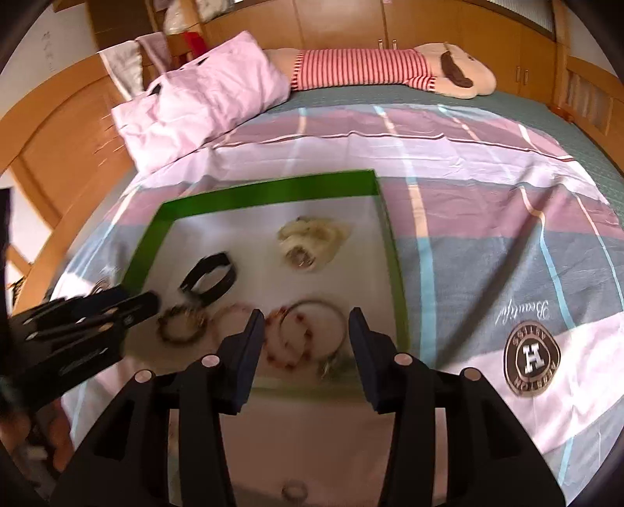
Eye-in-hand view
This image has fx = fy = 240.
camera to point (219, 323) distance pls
The camera is 240 mm from point (219, 323).

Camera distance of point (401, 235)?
I'd estimate 270 mm.

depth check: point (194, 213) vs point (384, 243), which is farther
That would be point (194, 213).

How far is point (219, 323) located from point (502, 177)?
That's roughly 490 mm.

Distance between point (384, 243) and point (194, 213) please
The distance is about 243 mm.

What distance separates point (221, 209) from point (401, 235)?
Roughly 225 mm.

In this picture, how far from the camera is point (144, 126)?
Its depth is about 509 mm.

